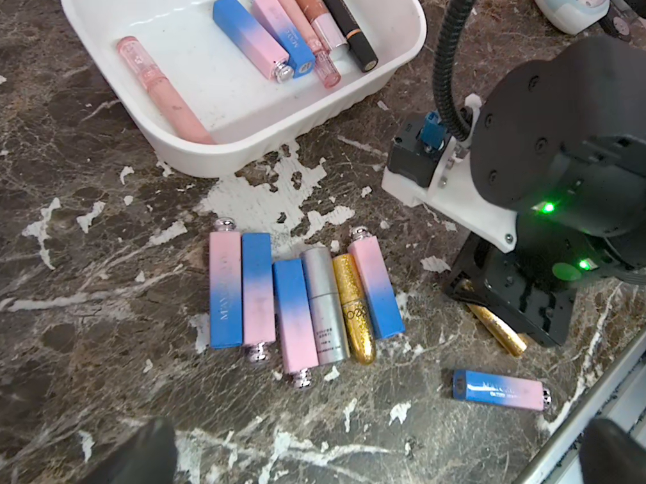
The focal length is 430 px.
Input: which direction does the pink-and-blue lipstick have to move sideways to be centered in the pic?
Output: left
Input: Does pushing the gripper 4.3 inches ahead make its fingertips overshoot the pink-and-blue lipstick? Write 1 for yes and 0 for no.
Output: 0
